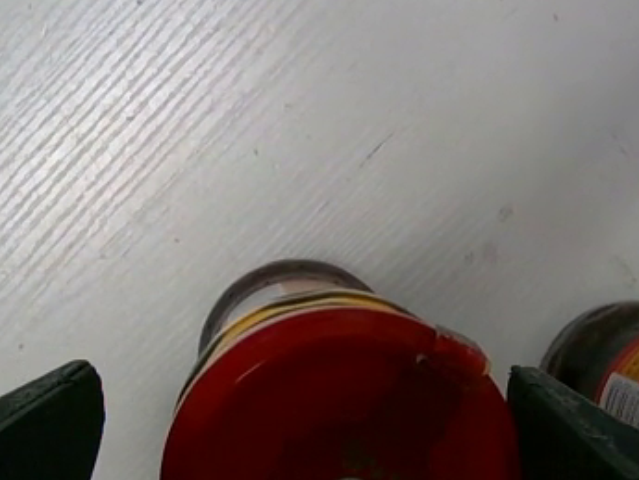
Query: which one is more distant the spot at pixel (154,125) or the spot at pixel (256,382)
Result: The spot at pixel (154,125).
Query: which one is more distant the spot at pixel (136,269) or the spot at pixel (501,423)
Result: The spot at pixel (136,269).
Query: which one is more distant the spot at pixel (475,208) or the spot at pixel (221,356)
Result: The spot at pixel (475,208).
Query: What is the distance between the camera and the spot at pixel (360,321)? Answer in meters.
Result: 0.120 metres.
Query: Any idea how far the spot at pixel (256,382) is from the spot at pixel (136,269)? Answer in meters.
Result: 0.145 metres.
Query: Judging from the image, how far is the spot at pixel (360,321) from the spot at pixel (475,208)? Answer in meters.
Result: 0.152 metres.
